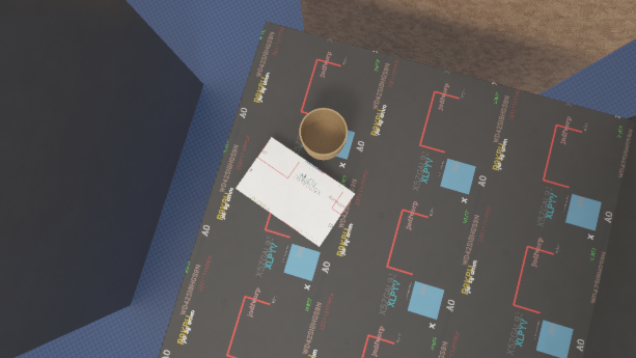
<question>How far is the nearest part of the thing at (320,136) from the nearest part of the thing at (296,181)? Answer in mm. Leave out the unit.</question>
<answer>13</answer>
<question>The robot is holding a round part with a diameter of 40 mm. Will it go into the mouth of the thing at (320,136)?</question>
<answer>yes</answer>
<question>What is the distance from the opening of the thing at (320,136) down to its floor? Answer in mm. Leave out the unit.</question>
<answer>75</answer>
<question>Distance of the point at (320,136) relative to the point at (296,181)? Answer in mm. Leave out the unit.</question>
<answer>98</answer>
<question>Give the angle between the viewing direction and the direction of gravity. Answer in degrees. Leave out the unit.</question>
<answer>5</answer>
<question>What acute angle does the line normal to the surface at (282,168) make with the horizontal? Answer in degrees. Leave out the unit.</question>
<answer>90</answer>
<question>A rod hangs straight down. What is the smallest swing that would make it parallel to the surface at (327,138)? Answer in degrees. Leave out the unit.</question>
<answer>90</answer>
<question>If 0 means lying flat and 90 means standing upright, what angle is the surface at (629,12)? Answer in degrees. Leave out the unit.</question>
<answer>90</answer>
